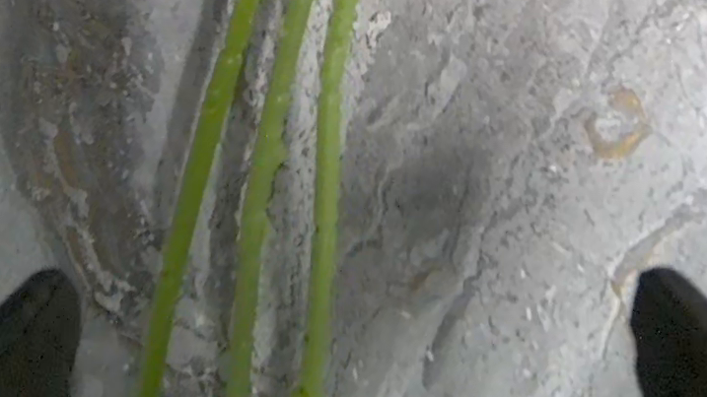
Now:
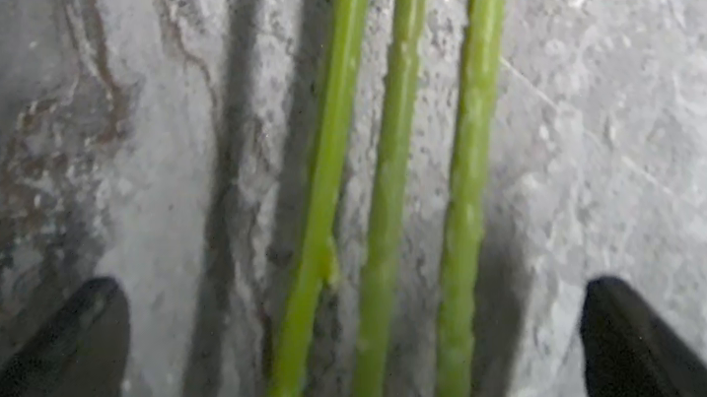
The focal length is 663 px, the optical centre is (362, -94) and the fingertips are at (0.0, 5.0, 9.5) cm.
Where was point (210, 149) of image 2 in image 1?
out of view
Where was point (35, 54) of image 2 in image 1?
out of view
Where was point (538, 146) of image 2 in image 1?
out of view
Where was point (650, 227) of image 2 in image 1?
[526, 31]
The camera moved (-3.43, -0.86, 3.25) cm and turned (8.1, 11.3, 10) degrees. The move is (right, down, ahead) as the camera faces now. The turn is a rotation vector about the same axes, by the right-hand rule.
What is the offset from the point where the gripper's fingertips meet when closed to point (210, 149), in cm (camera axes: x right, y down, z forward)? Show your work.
Match in image 1: out of view, so can't triangulate
Depth by eye ~ 11.5 cm
Right of the camera ~ -2.6 cm
Down from the camera ~ 4.0 cm
Offset = (right, down, depth) - fingertips = (-2.6, 4.0, 11.5) - (0.0, 5.0, 9.5) = (-2.6, -1.0, 2.0) cm
Between the fingers? no
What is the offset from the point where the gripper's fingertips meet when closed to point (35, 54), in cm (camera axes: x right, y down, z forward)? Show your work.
Match in image 1: out of view, so can't triangulate
Depth by eye ~ 11.8 cm
Right of the camera = (x - centre x) * depth / focal length = (35 - 362) * 11.8 / 663 = -5.8 cm
Down from the camera = (y - centre y) * depth / focal length = (54 - (-94)) * 11.8 / 663 = 2.6 cm
Offset = (right, down, depth) - fingertips = (-5.8, 2.6, 11.8) - (0.0, 5.0, 9.5) = (-5.8, -2.4, 2.3) cm
Between the fingers? no
